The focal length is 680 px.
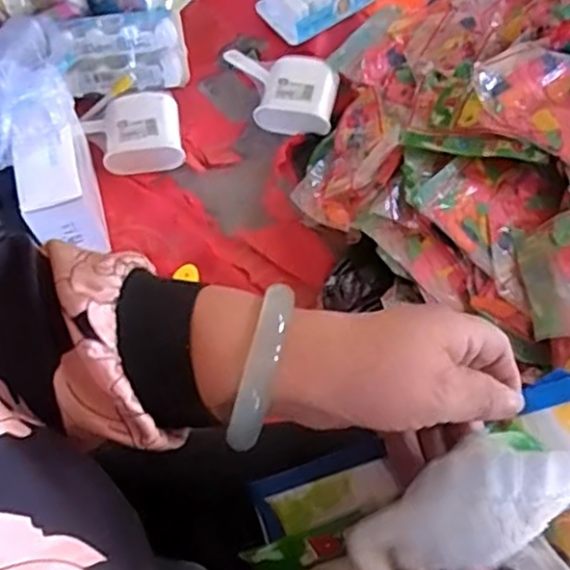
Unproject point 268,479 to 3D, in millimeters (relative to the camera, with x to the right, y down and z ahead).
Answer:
(-9, 101, 353)

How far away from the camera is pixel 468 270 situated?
83.2 cm

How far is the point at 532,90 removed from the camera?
0.87 metres

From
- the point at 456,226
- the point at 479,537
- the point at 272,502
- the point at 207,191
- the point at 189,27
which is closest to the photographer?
the point at 479,537

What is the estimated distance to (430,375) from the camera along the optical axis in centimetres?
28.1

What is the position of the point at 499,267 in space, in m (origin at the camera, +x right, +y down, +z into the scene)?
(0.263, -0.022, 0.829)

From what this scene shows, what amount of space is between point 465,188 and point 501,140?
0.250ft

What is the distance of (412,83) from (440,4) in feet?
0.47

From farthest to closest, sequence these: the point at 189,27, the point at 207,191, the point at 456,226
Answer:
the point at 189,27 > the point at 207,191 > the point at 456,226

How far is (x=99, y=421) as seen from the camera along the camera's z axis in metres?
0.29

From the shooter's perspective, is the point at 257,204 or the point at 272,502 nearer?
the point at 272,502

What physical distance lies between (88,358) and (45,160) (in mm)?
579

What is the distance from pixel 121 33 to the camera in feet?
3.01

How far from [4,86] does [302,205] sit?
38.1 cm

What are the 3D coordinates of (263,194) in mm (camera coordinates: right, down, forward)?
(-29, -120, 904)

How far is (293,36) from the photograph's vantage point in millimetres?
995

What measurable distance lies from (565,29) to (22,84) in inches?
27.71

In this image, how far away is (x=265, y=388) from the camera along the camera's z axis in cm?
28.4

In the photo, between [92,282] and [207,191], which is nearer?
[92,282]

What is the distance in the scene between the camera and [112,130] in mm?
931

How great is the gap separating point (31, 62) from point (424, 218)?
51.1 centimetres

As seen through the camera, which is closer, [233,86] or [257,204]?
[257,204]

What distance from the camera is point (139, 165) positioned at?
92.9 centimetres
